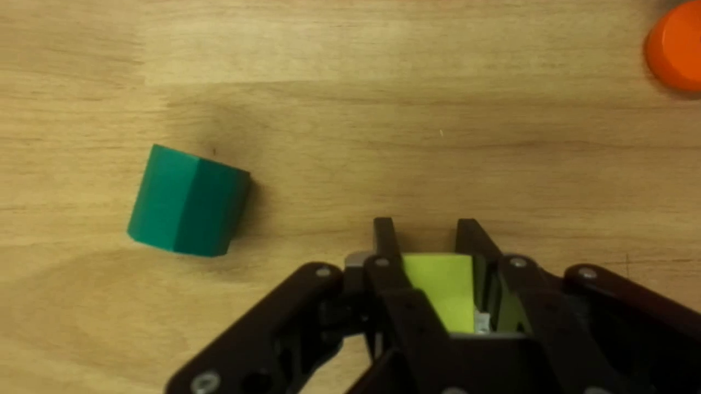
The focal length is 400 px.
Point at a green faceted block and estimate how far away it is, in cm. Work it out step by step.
Location: (190, 200)
Endpoints: (140, 190), (238, 220)
Span in pixels = √((238 - 140)² + (220 - 190)²) = 102 px
Real span ≈ 3.9 cm
Depth = focal length × real span / span in pixels = 400 × 3.9 / 102 = 15.3 cm
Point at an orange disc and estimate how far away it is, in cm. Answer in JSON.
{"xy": [672, 45], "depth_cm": 16.4}
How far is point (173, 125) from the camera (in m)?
0.189
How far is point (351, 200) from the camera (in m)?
0.181
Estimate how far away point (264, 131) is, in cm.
18.6
